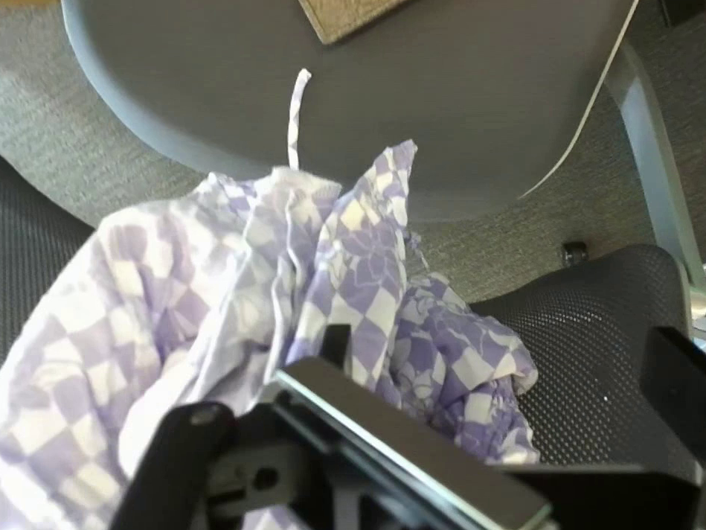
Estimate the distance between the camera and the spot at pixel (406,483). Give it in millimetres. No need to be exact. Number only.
81
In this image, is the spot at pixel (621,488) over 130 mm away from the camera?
no
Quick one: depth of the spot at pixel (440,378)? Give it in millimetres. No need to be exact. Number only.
240
